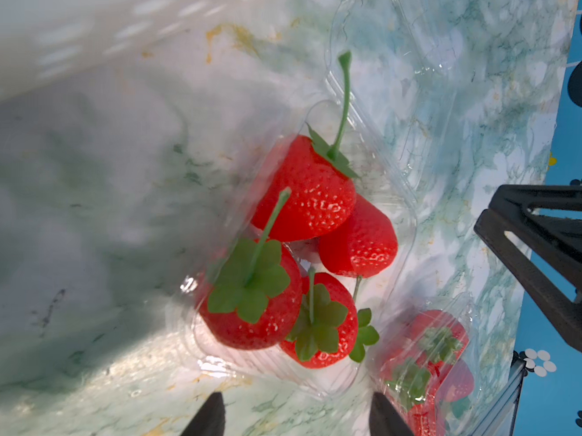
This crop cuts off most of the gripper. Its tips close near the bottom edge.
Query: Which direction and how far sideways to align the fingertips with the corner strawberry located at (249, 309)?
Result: 1.4 cm to the left
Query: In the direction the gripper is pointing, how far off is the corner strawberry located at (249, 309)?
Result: 2.2 cm
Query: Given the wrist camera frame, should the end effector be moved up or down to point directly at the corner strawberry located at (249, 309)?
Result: up
